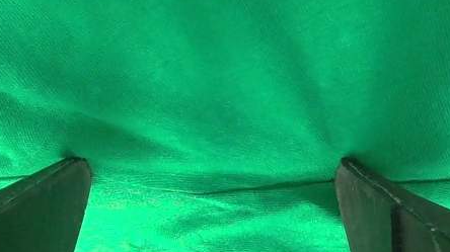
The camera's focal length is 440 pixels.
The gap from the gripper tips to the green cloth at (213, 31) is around two inches.
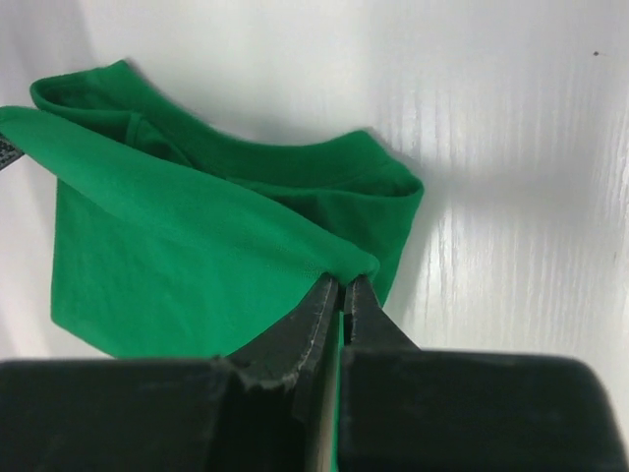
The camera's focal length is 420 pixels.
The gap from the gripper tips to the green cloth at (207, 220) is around three inches.
